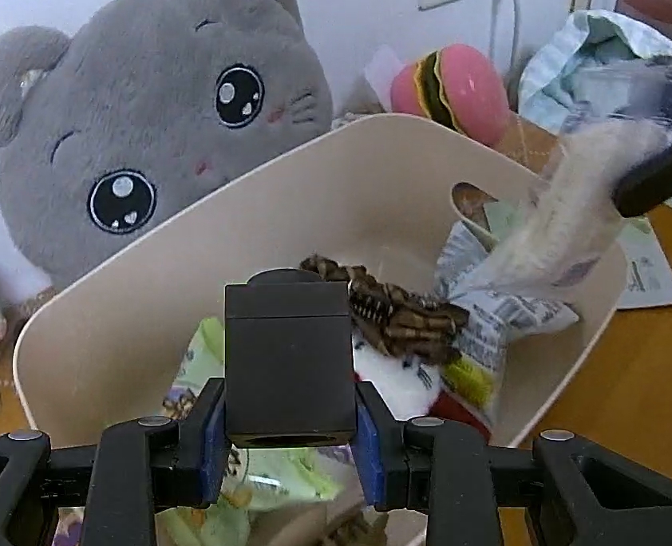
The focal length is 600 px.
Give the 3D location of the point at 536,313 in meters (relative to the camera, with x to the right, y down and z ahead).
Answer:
(0.123, 0.025, 0.351)

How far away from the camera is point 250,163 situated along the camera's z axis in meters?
0.392

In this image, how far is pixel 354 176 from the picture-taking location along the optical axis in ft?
1.337

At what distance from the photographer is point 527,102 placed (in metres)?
0.683

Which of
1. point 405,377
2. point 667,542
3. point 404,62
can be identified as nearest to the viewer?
point 667,542

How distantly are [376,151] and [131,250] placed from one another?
0.598 feet

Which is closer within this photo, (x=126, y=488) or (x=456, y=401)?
(x=126, y=488)

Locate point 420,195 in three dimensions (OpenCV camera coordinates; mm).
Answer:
(60, -54, 416)

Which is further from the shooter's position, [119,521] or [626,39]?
[626,39]

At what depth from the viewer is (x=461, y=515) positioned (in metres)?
0.074

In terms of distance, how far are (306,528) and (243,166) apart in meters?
0.231

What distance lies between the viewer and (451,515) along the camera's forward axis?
74 millimetres

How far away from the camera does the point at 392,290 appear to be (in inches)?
13.65

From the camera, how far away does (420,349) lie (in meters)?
0.335

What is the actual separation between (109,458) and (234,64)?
13.32 inches

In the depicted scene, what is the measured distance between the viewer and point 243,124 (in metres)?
0.386
